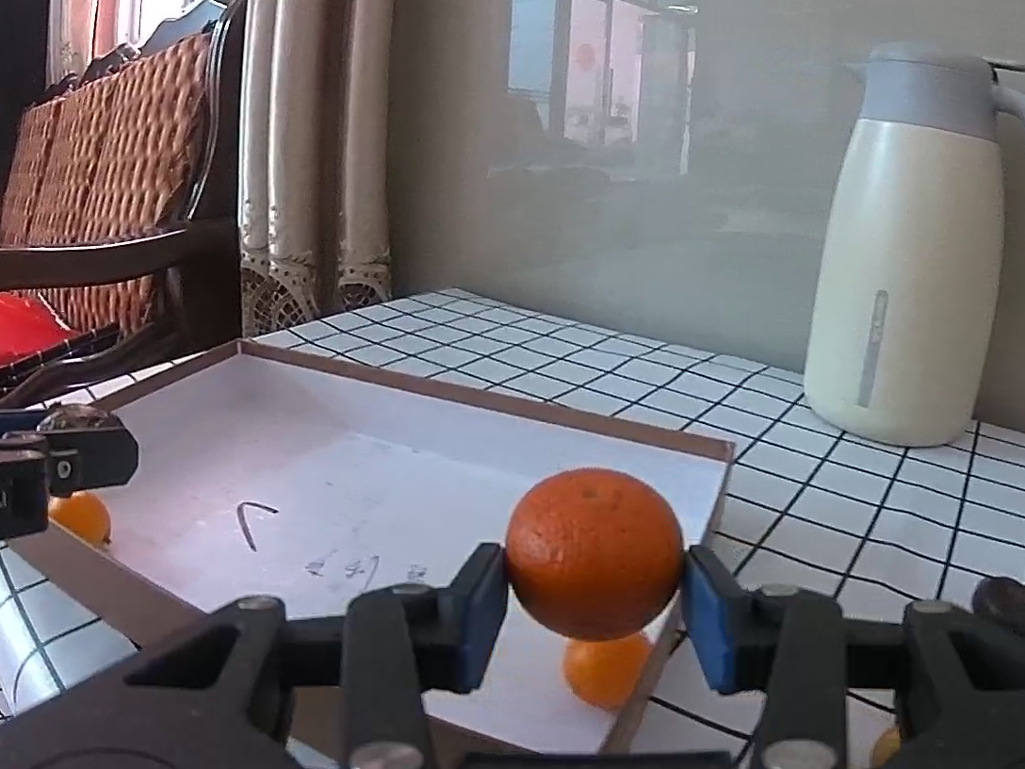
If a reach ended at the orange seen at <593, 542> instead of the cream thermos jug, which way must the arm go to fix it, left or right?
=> right
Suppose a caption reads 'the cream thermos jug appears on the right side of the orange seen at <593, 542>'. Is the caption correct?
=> yes
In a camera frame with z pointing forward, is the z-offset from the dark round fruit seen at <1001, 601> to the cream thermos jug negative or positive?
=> positive
